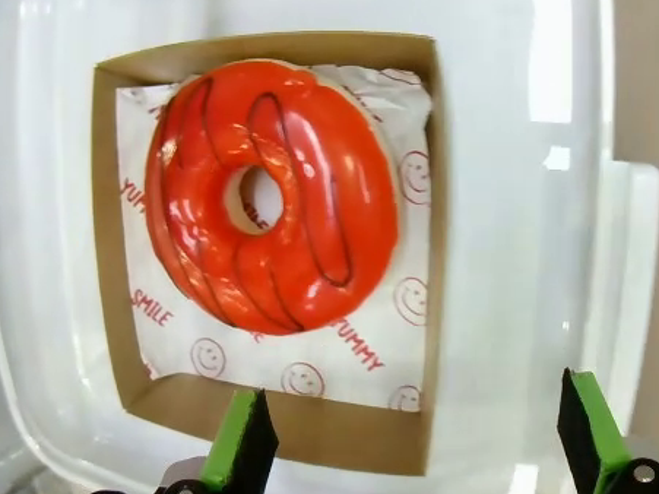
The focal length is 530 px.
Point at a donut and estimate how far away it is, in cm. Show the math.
Pixel: (288, 278)
Edge pixels: (271, 60), (271, 333)
Apparent size = 333 − 60 = 273 px
True size ≈ 8.8 cm
Depth = focal length × true size ÷ apparent size = 530 × 8.8 ÷ 273 = 17.1 cm
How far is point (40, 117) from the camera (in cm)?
22.7
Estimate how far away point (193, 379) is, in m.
0.217
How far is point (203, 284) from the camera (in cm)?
17.0
